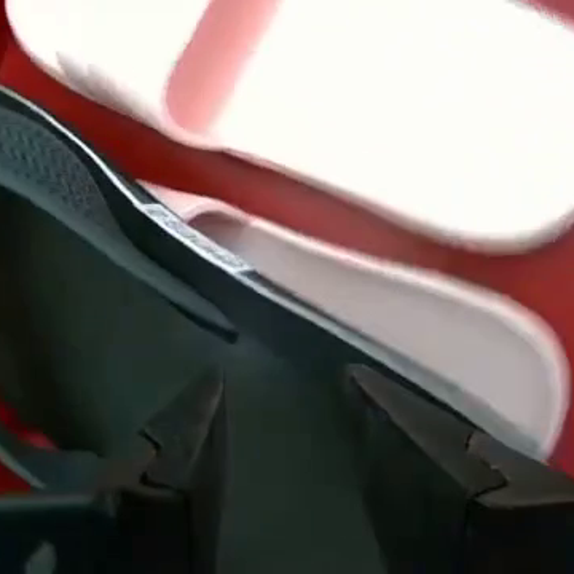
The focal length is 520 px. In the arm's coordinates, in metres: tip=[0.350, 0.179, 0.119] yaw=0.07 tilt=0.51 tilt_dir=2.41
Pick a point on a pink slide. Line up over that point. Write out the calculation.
Pink slide: at (445, 321)
Going straight down, the gripper lands at: (319, 364)
Error right in the picture ≈ 0.033 m
Error up in the picture ≈ 0.010 m
Picture right, in the arm's axes = (cos(yaw), sin(yaw)) = (cos(0.07), sin(0.07)) = (0.998, 0.070)
Picture up, in the arm's axes = (-sin(yaw), cos(yaw)) = (-0.070, 0.998)
Move = error right × picture right + error up × picture up = 0.033 × (0.998, 0.070) + 0.010 × (-0.070, 0.998) = (0.032, 0.012) m
Target = tip + move = (0.350, 0.179) + (0.032, 0.012) = (0.382, 0.191) m
Distance to move = √(0.032² + 0.012²) = 0.034 m
Lined up already (within 0.02 m)? 0.034 ≥ 0.02, so no
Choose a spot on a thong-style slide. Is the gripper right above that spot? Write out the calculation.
Thong-style slide: at (445, 109)
Going straight down, the gripper lands at: (319, 364)
Error right in the picture ≈ 0.034 m
Error up in the picture ≈ 0.079 m
Picture right, in the arm's axes = (cos(yaw), sin(yaw)) = (cos(0.07), sin(0.07)) = (0.998, 0.070)
Picture up, in the arm's axes = (-sin(yaw), cos(yaw)) = (-0.070, 0.998)
Move = error right × picture right + error up × picture up = 0.034 × (0.998, 0.070) + 0.079 × (-0.070, 0.998) = (0.028, 0.081) m
Target = tip + move = (0.350, 0.179) + (0.028, 0.081) = (0.378, 0.260) m
Distance to move = √(0.028² + 0.081²) = 0.086 m
Lined up (within 0.02 m)? 0.086 ≥ 0.02, so no
